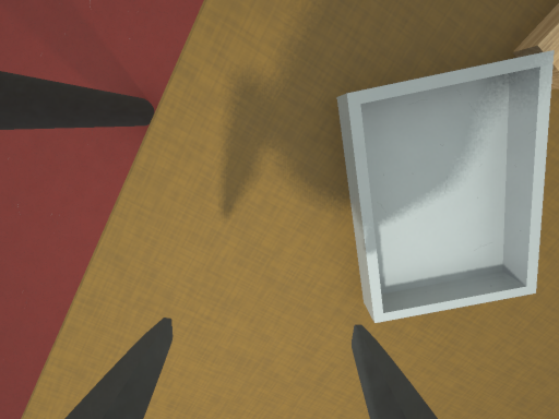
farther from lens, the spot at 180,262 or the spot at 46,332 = spot at 46,332
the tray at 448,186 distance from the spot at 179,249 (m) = 0.166
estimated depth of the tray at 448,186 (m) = 0.169
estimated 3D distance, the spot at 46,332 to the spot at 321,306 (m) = 1.486
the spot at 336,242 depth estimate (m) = 0.181
